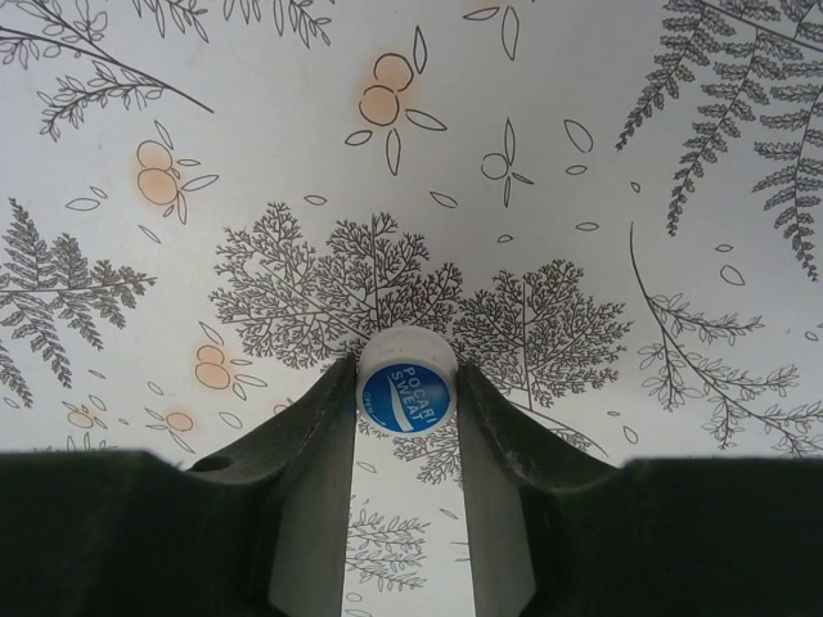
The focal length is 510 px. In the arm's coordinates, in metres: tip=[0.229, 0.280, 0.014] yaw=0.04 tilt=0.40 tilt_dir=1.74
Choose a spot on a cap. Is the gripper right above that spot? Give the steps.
Cap: at (404, 384)
Spot straight below the gripper: (408, 371)
Gap right in the picture ≈ -0.001 m
Gap up in the picture ≈ 0.003 m
Picture right, in the arm's axes = (cos(yaw), sin(yaw)) = (cos(0.04), sin(0.04)) = (0.999, 0.040)
Picture up, in the arm's axes = (-sin(yaw), cos(yaw)) = (-0.040, 0.999)
Move = gap right × picture right + gap up × picture up = -0.001 × (0.999, 0.040) + 0.003 × (-0.040, 0.999) = (-0.001, 0.003) m
Goal = tip + move = (0.229, 0.280) + (-0.001, 0.003) = (0.228, 0.283) m
Length of the move = √((-0.001)² + 0.003²) = 0.003 m
Lined up (within 0.02 m)? 0.003 < 0.02, so yes
